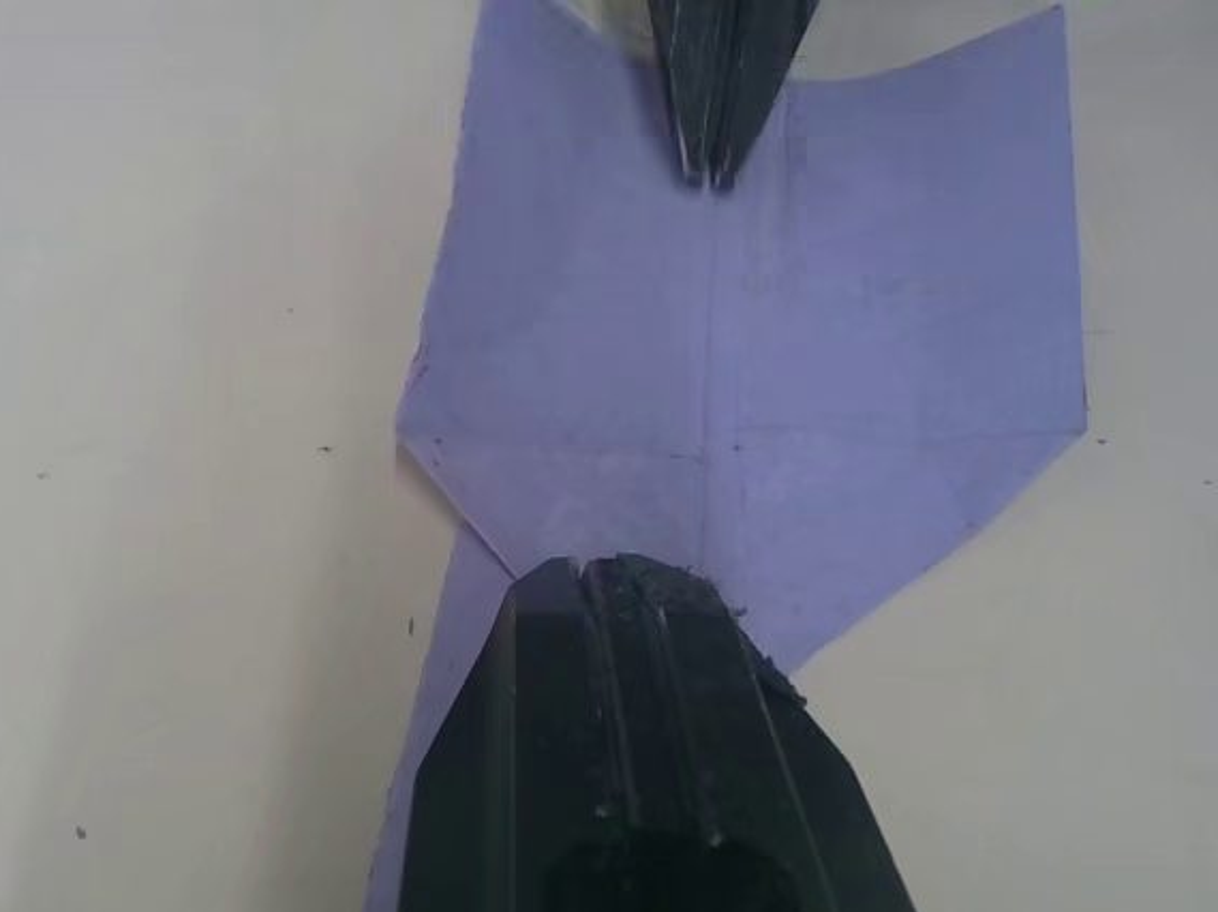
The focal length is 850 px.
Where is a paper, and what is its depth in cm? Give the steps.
Position in the image: (778, 386)
Opposite edges: (432, 476), (980, 525)
Size in the image = √((980 − 432)² + (525 − 476)²) = 550 px
True size ≈ 6.9 cm
Depth = focal length × true size / size in the image = 850 × 6.9 / 550 = 10.7 cm
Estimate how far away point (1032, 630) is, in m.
0.100
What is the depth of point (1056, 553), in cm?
10.3
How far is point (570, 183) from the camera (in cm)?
12.7
